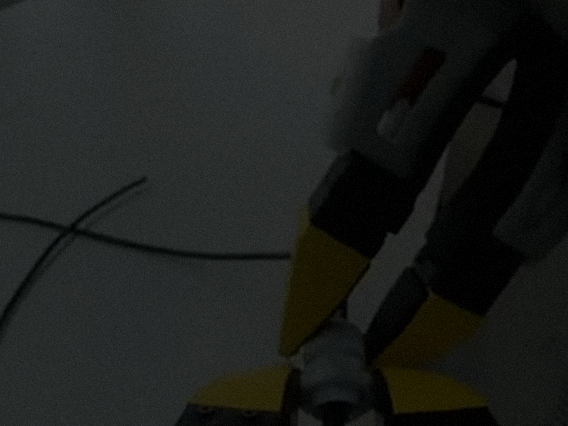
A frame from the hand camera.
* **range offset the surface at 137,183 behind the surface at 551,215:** 290 millimeters.
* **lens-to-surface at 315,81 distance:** 585 millimeters.
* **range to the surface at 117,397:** 246 millimeters.
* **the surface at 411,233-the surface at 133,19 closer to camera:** The surface at 411,233.
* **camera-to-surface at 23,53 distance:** 649 millimeters.
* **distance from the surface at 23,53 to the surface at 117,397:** 693 millimeters.
